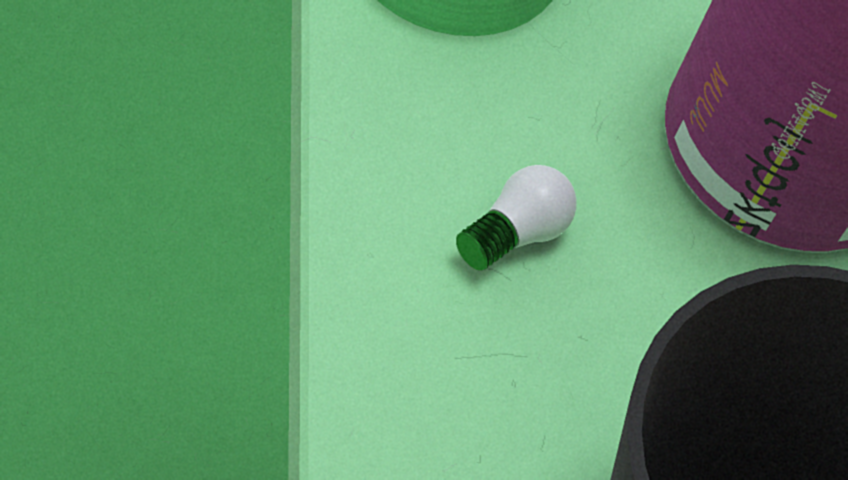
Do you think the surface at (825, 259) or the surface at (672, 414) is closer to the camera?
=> The surface at (672, 414)
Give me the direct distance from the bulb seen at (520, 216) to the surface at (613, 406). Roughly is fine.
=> Roughly 5 centimetres
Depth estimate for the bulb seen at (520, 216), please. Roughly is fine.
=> Roughly 52 centimetres
